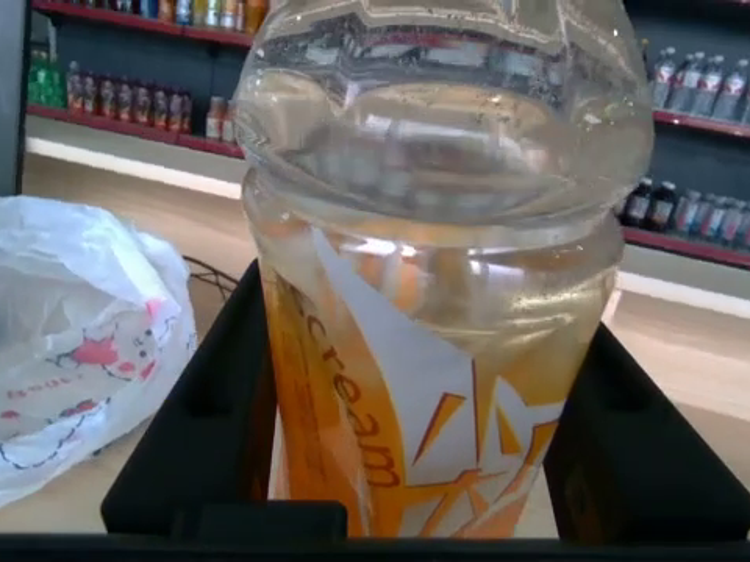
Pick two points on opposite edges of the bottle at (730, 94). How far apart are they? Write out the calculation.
Physical span ≈ 19.6 cm
Edge pixels: (723, 119), (742, 59)
Apparent span = √((742 − 723)² + (119 − 59)²) = 63 px
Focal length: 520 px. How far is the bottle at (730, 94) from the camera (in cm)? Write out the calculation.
Depth = focal length × physical span / apparent span = 520 × 19.6 / 63 = 161.8 cm
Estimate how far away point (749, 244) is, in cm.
170.3
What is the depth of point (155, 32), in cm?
195.5
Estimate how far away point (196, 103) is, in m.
2.038
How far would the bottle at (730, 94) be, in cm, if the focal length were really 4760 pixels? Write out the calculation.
Depth = focal length × physical span / apparent span = 4760 × 19.6 / 63 = 1480.9 cm
